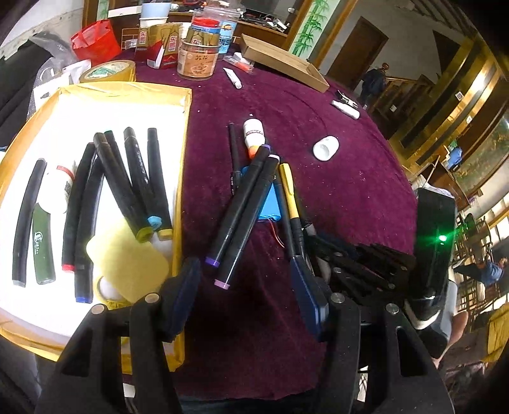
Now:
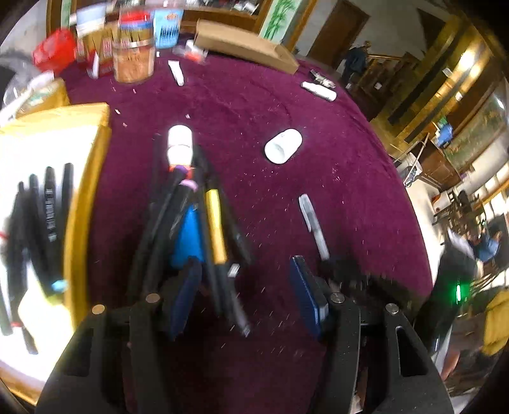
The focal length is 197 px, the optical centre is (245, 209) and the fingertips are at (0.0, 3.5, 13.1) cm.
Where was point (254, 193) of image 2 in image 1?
[307, 179]
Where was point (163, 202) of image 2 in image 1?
[254, 169]
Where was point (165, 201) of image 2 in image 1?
[257, 168]
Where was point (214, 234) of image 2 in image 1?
[290, 198]
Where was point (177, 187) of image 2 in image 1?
[266, 158]
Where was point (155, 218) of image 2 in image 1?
[247, 181]
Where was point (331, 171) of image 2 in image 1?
[358, 173]
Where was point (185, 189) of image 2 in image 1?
[273, 160]
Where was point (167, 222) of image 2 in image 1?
[260, 183]
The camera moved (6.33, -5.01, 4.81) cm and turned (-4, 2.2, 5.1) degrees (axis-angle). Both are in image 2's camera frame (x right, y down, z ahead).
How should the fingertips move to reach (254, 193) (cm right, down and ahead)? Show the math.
In image 1: (307, 179)
Lens distortion: too large to triangulate
Depth ~ 22.0 cm
Right of the camera = (x - centre x) * depth / focal length = (254 - 245) * 22.0 / 197 = 1.0 cm
Down from the camera = (y - centre y) * depth / focal length = (193 - 209) * 22.0 / 197 = -1.8 cm
From the fingertips = (right, down, depth) - fingertips = (1.0, -1.8, 22.0) - (0.0, 3.5, 13.1) = (1.0, -5.3, 8.9) cm
Between the fingers? no
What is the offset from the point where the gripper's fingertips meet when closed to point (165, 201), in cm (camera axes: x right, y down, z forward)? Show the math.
In image 1: (257, 168)
Lens distortion: small
Corrected for the turn = (257, 168) rotated by (4, -2.2, -5.1) degrees = (245, 153)
Parallax in x = 245 - 165 = 80 px
Pixels from centre = 245 - 245 = 0 px
Depth = (focal length * move right - pixels from centre * move ahead) / parallax = (197 * 6.33 - 0 * 4.81) / 80 = (1247.01 - 0) / 80 = 1247.01 / 80 = 15.6 cm
Right of the camera ~ -6.7 cm
Down from the camera ~ -0.6 cm
From the fingertips = (right, down, depth) - fingertips = (-6.7, -0.6, 15.6) - (0.0, 3.5, 13.1) = (-6.7, -4.1, 2.5) cm
Between the fingers? no
